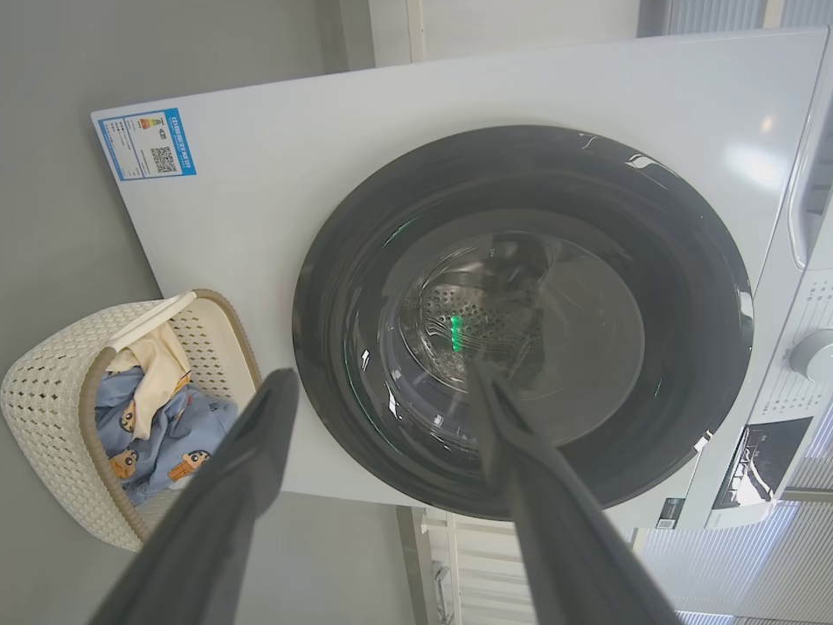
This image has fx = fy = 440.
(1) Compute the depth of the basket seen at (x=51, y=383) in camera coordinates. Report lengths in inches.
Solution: 14.2in from the camera.
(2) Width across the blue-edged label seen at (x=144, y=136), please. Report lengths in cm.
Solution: Approximately 6.7cm.
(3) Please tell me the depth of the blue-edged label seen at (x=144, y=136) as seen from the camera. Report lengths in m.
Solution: Looks like 0.457m.
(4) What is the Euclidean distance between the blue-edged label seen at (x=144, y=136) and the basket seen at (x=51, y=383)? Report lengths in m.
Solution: About 0.264m, straight-line.
